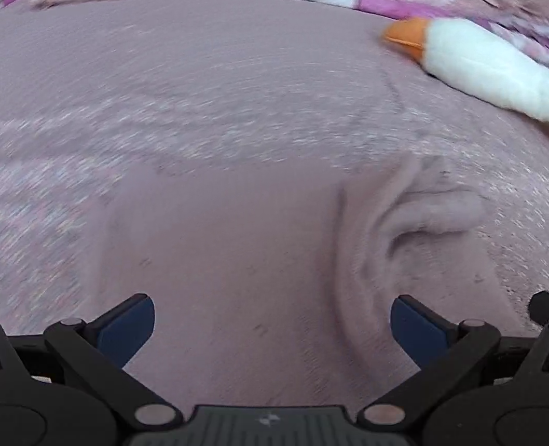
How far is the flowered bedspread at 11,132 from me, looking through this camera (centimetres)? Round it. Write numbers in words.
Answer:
thirty-six centimetres
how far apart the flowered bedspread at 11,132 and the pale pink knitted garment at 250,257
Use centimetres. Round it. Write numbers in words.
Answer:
thirty-two centimetres
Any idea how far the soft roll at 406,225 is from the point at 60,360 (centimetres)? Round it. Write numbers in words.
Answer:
twenty-one centimetres
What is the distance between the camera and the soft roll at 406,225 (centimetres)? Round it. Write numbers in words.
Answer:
twenty-four centimetres
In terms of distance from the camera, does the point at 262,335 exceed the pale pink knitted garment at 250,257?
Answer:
no
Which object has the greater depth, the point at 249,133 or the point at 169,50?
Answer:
the point at 169,50
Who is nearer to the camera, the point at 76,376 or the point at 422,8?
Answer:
the point at 76,376
